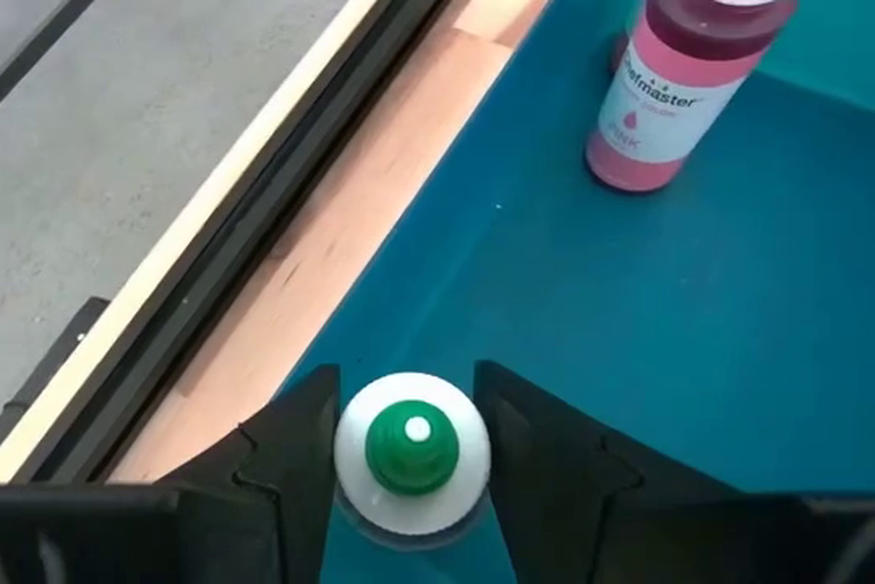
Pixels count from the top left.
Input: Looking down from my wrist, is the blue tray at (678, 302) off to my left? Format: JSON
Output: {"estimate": false}
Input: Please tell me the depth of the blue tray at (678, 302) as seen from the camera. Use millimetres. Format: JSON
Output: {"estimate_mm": 186}
